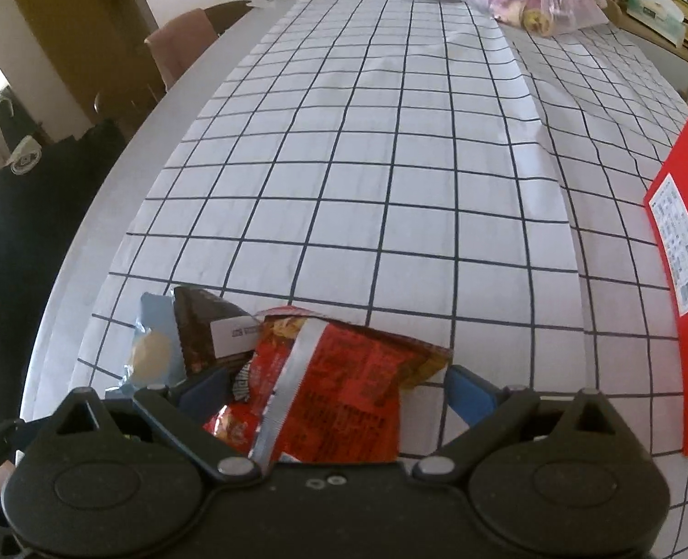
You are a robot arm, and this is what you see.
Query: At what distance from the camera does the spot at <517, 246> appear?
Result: 19.4 centimetres.
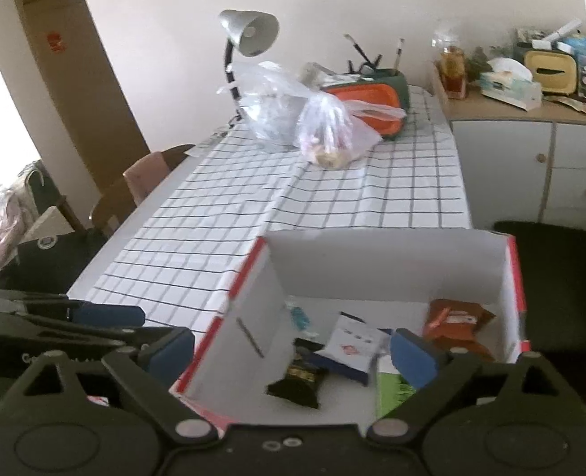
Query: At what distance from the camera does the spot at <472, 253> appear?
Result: 30.2 centimetres.
